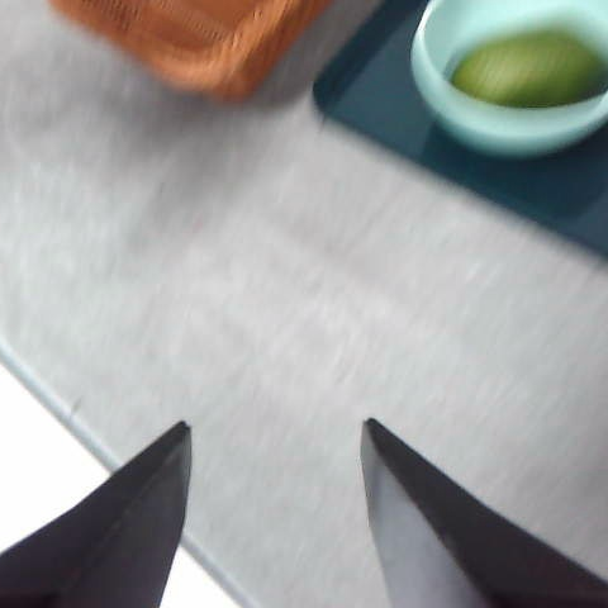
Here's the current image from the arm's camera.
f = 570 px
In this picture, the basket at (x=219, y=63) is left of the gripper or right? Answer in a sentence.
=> In the photo, the basket is found to the left of the gripper.
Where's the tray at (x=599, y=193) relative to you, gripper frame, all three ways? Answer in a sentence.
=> Relative to the gripper's fingertips, the tray at (x=599, y=193) is positioned 17.7 centimeters right, 1.5 centimeters up and 20.8 centimeters forward.
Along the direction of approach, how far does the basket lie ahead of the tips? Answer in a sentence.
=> Along where the gripper points, the separation between its tips and the basket is 27.3 centimeters.
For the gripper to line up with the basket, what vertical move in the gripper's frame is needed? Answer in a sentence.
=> In the gripper's frame, the basket's up/down displacement from the approach line is 8.1 centimeters up.
